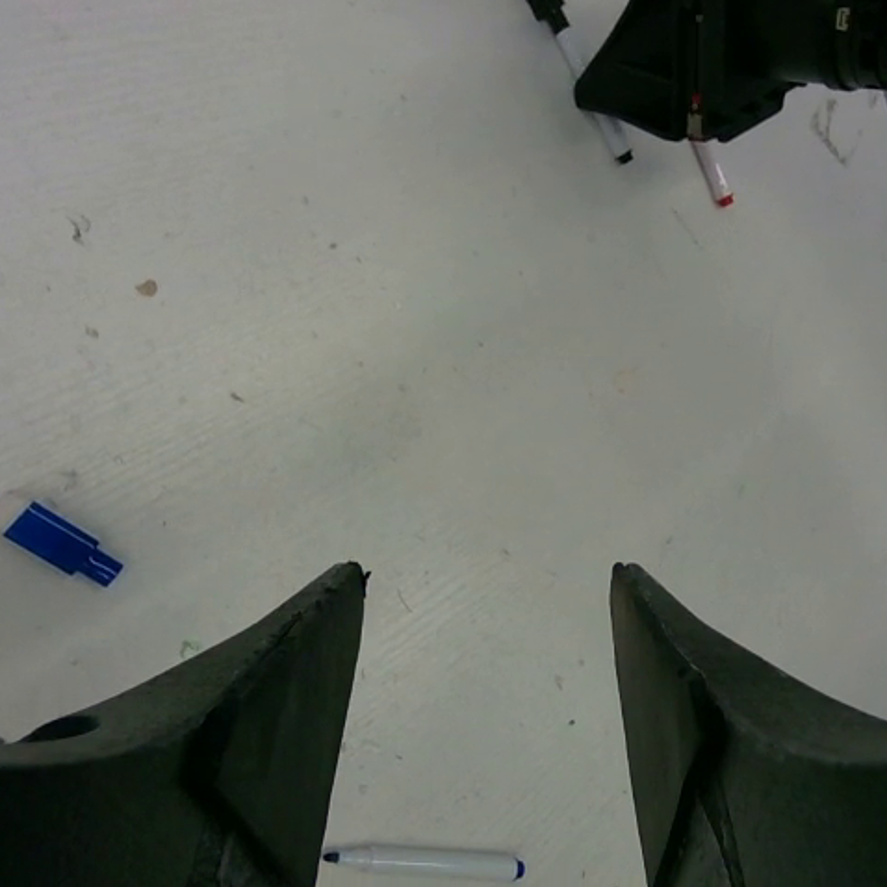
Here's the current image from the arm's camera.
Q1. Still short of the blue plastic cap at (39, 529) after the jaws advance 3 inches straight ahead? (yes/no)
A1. no

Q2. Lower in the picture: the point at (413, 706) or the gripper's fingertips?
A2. the point at (413, 706)

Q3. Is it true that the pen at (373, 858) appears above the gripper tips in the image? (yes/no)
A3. no

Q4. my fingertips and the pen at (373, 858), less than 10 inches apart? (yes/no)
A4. yes

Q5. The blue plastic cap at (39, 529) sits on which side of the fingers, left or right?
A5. left

